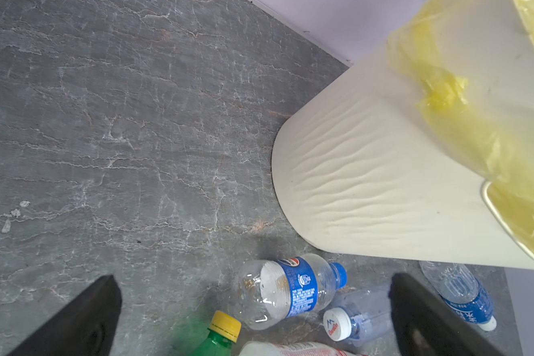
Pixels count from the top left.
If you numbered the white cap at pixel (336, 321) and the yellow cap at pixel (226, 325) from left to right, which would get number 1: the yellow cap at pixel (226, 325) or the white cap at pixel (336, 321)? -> The yellow cap
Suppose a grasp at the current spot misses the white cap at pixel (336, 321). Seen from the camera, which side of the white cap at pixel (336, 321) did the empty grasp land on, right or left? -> Left
